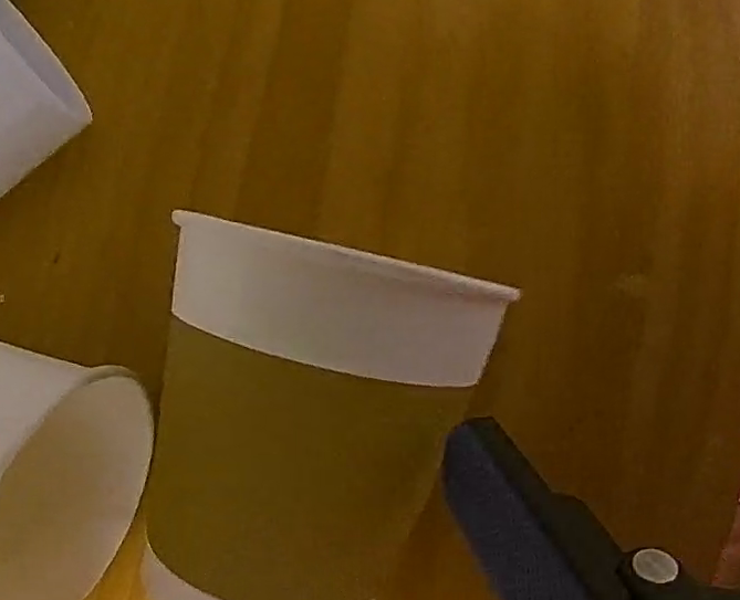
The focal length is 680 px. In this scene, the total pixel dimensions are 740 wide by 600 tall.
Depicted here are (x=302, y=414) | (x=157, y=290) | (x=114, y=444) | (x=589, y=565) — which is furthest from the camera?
(x=157, y=290)

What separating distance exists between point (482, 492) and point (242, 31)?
0.469 feet

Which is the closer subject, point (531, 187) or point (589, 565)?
point (589, 565)

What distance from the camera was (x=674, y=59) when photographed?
7.21 inches

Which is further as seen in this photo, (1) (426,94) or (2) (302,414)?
(1) (426,94)

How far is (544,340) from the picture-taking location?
0.586ft

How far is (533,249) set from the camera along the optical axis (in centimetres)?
18.0

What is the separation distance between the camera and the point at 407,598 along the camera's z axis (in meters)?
0.175

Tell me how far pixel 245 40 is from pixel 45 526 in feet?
0.466

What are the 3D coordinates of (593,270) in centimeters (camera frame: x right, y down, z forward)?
(6.2, -0.7, 18.0)

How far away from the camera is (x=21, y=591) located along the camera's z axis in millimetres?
133

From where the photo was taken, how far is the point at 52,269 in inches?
7.05

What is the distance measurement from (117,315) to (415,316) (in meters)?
0.101

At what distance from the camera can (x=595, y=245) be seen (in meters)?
0.180

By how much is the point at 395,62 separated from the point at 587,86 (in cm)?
5.7

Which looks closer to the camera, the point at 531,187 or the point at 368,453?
the point at 368,453

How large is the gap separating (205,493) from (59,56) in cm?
14.3

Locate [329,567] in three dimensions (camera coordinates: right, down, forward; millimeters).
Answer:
(-5, 51, 123)

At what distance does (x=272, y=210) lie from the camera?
180 millimetres

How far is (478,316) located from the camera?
0.394ft

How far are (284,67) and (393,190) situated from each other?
0.152 ft

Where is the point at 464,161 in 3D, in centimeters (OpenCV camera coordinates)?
(2.6, -3.6, 18.1)

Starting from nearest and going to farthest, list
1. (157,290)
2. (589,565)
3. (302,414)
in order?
(589,565)
(302,414)
(157,290)
